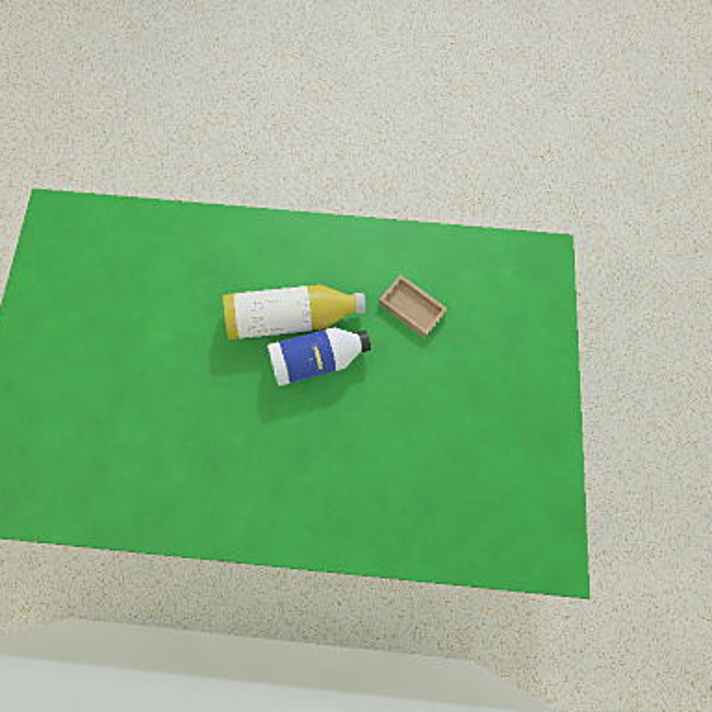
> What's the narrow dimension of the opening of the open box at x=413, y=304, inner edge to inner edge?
4.2 centimeters
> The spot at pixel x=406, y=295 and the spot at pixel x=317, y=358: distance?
18.5 centimeters
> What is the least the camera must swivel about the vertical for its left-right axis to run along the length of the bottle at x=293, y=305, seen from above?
8°
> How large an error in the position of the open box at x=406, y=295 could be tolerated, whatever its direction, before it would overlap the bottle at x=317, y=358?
5.8 centimeters
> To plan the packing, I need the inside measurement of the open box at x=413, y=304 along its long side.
7.6 centimeters
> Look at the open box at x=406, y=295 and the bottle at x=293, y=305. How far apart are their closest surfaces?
2.6 centimeters
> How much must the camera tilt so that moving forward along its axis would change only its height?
19°
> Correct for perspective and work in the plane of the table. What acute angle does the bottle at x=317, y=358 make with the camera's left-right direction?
17°
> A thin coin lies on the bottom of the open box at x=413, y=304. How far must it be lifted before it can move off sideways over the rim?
1.4 centimeters
